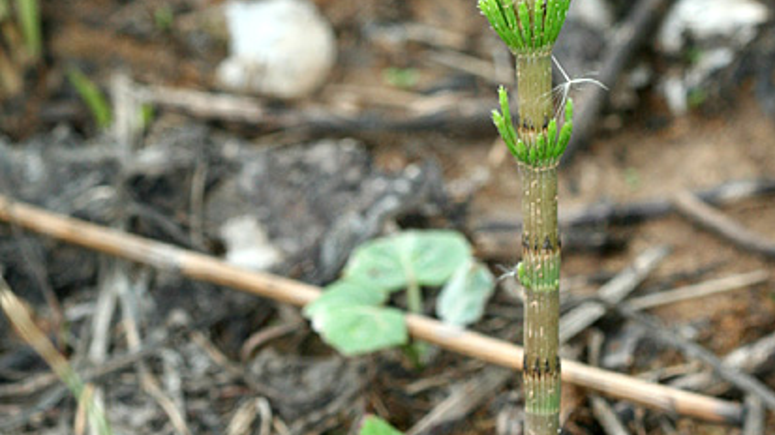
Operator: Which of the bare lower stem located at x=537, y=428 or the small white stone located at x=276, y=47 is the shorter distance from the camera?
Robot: From the camera's viewpoint, the closer of the bare lower stem located at x=537, y=428 and the small white stone located at x=276, y=47 is the bare lower stem.
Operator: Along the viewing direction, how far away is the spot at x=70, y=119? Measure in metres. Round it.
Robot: The distance between the lens and the spot at x=70, y=119 is 0.51 metres.
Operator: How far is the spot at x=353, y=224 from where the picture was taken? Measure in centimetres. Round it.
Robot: The depth of the spot at x=353, y=224 is 47 centimetres.
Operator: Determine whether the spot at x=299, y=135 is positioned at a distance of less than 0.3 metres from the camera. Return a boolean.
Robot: false
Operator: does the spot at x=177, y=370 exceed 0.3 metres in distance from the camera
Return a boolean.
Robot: true
